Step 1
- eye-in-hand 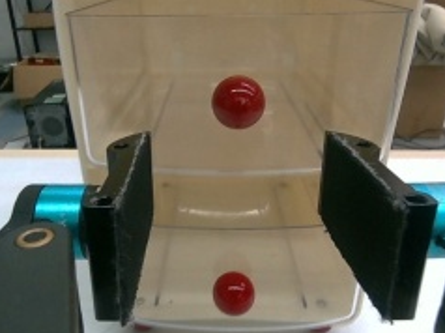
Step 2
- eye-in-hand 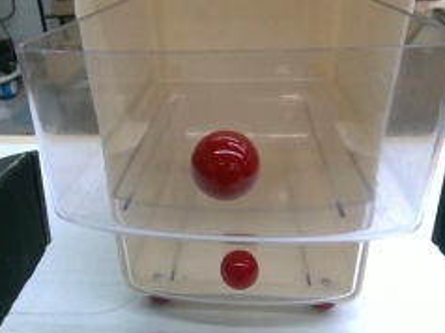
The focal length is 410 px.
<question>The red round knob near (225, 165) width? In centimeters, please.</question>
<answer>1.6 centimeters</answer>
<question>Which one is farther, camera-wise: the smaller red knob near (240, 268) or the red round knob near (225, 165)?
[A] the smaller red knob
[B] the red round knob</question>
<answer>A</answer>
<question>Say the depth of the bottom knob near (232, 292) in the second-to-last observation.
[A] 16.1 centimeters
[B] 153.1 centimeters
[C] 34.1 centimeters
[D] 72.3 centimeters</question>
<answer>A</answer>
